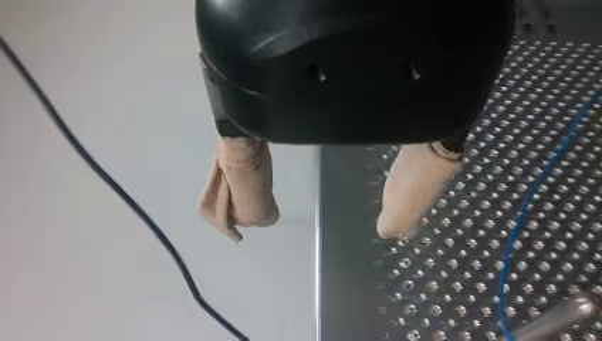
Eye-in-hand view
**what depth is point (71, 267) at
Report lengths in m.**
around 0.367 m

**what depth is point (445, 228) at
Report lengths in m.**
around 0.388 m

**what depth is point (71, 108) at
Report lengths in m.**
around 0.458 m

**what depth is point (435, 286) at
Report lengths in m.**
around 0.358 m

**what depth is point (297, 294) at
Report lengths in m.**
around 0.355 m

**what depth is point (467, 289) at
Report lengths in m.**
around 0.358 m

